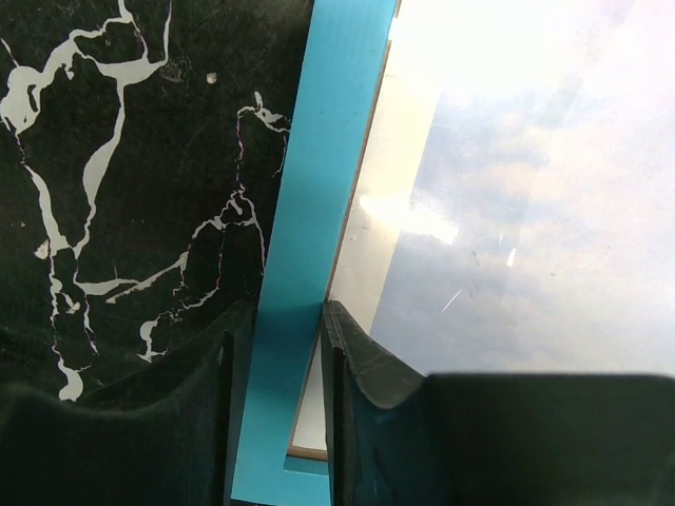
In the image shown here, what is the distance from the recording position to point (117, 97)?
0.436ft

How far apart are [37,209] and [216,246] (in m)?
0.060

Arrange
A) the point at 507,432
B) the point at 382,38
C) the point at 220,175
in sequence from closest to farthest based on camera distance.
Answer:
1. the point at 507,432
2. the point at 382,38
3. the point at 220,175

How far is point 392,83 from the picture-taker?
126mm

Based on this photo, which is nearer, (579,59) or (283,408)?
(579,59)

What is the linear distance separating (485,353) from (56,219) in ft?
0.506

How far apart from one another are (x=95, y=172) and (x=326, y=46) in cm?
8.3

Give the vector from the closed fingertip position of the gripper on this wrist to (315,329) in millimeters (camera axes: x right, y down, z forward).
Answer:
(11, 5, -2)

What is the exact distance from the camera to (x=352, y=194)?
13.8cm

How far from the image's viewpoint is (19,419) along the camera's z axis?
3.4 cm

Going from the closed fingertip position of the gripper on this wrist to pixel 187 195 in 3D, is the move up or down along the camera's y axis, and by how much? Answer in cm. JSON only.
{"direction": "up", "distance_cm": 3.8}

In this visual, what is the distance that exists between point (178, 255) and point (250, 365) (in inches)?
1.76

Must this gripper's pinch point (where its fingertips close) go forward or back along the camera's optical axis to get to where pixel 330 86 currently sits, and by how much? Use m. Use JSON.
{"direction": "back", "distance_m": 0.027}

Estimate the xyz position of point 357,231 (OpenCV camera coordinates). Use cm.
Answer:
(0.6, -0.7, 14.3)

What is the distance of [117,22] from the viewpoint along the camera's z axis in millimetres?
125

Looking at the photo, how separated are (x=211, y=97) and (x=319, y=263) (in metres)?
0.059

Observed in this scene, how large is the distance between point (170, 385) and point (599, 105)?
0.438 ft

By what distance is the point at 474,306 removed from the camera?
0.156 meters

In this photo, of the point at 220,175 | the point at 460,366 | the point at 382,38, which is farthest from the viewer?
the point at 460,366

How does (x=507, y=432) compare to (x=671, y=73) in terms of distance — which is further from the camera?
(x=671, y=73)

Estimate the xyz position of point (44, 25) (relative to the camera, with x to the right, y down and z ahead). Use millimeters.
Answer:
(-83, -65, 124)

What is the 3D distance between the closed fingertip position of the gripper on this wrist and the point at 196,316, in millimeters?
37

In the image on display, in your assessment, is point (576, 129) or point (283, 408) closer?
point (576, 129)

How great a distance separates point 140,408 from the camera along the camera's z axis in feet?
0.200

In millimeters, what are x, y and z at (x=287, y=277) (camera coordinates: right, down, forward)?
(-15, 8, 139)

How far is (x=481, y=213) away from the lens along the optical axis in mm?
143

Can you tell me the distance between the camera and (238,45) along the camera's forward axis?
0.426 feet
